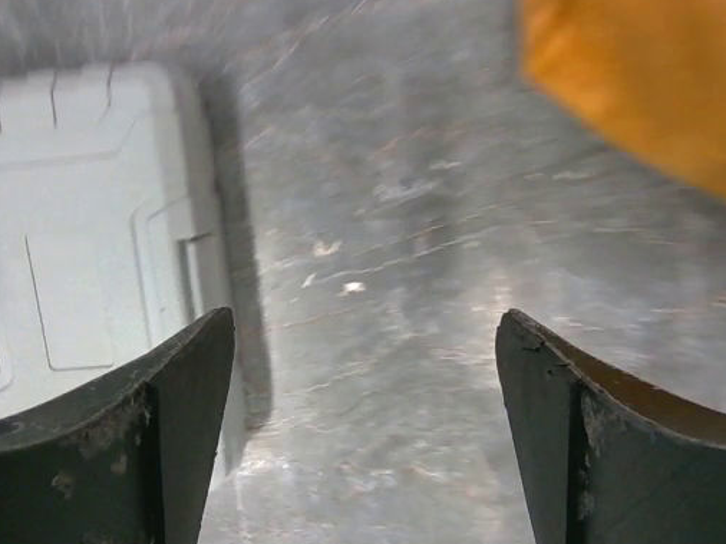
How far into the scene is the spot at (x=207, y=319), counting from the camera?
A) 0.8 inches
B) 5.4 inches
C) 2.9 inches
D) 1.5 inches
B)
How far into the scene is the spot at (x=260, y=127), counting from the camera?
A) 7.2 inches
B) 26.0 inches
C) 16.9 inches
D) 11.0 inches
D)
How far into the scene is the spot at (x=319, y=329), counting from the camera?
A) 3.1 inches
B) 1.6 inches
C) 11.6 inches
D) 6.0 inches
C)
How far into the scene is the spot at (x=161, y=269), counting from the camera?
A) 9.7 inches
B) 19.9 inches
A)
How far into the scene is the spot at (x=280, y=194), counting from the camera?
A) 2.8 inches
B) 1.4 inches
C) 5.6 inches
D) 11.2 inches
D)
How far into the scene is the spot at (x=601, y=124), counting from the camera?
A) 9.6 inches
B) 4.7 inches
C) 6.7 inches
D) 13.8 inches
A)
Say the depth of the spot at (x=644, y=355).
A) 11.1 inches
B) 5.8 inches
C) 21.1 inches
A)
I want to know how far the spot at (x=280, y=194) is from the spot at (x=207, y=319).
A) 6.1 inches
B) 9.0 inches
A)
